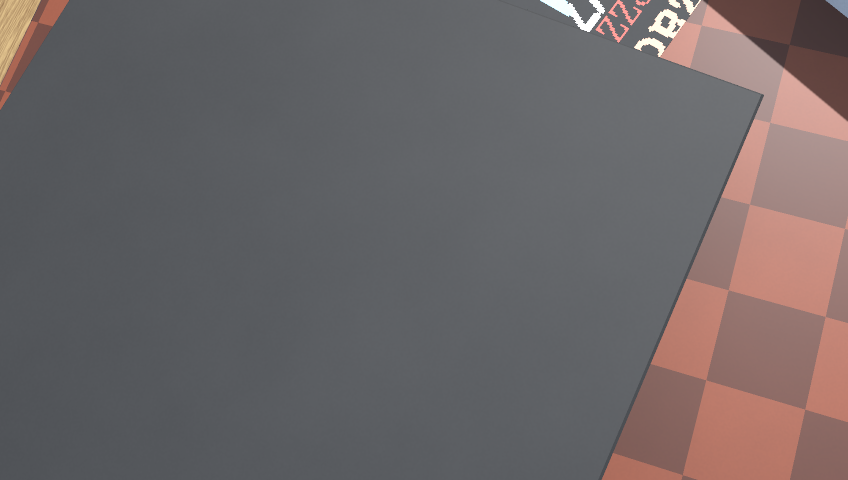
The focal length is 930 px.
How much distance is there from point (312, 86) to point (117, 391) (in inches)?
3.99

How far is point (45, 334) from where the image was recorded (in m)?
0.258

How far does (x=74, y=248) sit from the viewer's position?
0.869 feet

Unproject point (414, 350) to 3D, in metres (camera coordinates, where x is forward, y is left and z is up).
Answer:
(0.244, 0.002, -0.029)

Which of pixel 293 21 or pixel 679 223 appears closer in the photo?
pixel 679 223

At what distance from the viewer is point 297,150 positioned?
265mm

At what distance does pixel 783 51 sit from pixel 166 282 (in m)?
0.209

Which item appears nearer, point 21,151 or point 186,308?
point 186,308

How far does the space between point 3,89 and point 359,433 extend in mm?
198

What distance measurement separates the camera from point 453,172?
0.258 metres

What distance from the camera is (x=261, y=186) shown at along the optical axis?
0.263 meters

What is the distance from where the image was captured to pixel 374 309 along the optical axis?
24.9cm

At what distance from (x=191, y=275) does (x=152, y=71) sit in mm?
66

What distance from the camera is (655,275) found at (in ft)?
0.796

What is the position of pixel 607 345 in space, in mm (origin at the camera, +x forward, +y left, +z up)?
(239, -47, -27)

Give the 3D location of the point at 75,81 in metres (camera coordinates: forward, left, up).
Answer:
(0.281, 0.105, 0.048)

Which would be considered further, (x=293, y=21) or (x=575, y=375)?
(x=293, y=21)

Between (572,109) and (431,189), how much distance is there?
0.045 metres

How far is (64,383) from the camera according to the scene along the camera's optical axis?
0.253 meters

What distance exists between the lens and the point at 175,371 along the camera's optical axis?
0.822 feet

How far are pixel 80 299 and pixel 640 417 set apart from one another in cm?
16.6
